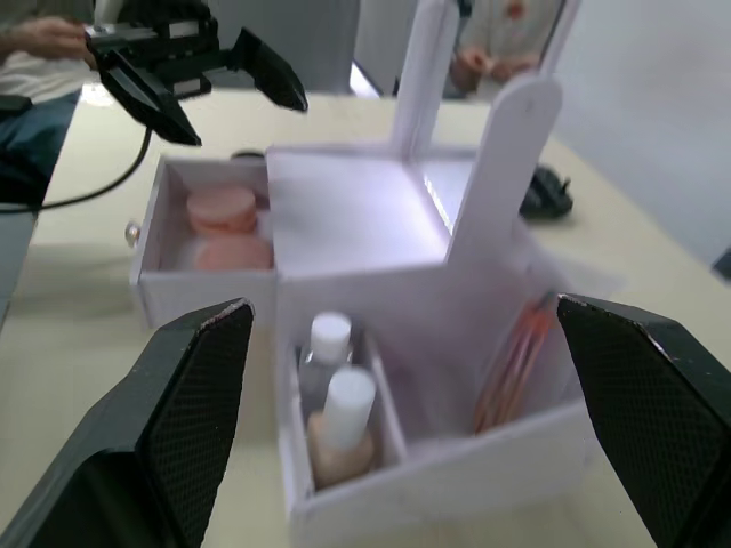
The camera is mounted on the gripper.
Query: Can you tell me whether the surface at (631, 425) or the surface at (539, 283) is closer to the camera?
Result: In this photo, of the surface at (631, 425) and the surface at (539, 283), the one closer to the camera is the surface at (631, 425).
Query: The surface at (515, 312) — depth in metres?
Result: The depth of the surface at (515, 312) is 0.330 m.
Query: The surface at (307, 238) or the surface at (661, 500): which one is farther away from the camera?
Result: Measured from the camera, the farther of the surface at (307, 238) and the surface at (661, 500) is the surface at (307, 238).
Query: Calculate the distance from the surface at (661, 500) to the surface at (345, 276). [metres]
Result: The 3D distance between the surface at (661, 500) and the surface at (345, 276) comes to 0.222 m.
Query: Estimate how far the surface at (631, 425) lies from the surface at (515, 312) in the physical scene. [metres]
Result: Straight-line distance, the surface at (515, 312) to the surface at (631, 425): 0.263 m.
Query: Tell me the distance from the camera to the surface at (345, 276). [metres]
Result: Seen from the camera, the surface at (345, 276) lies at a depth of 0.280 m.
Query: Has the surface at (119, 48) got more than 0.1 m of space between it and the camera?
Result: yes
